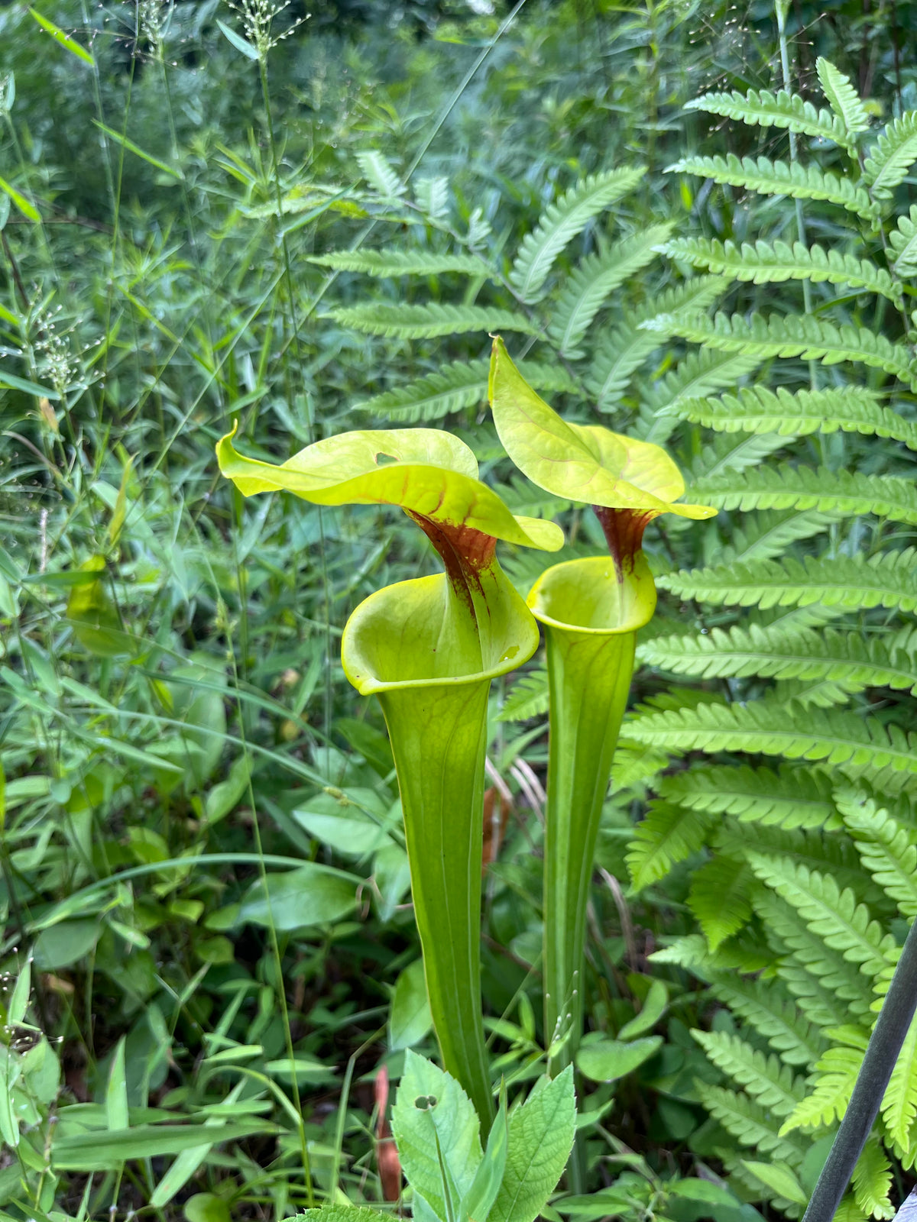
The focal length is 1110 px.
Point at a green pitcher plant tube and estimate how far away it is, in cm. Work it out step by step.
Position in the image: (581, 655)
Edge pixels: (562, 1065), (587, 429)
Apparent span = sqrt((587 - 562)^2 + (1065 - 429)^2) = 636 px
True span ≈ 39.3 cm
Depth = focal length * true span / apparent span = 1110 * 39.3 / 636 = 68.6 cm
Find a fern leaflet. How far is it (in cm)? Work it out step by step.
Position in the image: (785, 264)
Edge pixels: (665, 247), (900, 286)
Apparent span = sqrt((900 - 665)^2 + (286 - 247)^2) = 238 px
True span ≈ 17.1 cm
Depth = focal length * true span / apparent span = 1110 * 17.1 / 238 = 79.8 cm
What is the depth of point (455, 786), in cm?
62.9
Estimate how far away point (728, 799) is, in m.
0.787
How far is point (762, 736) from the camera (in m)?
0.769
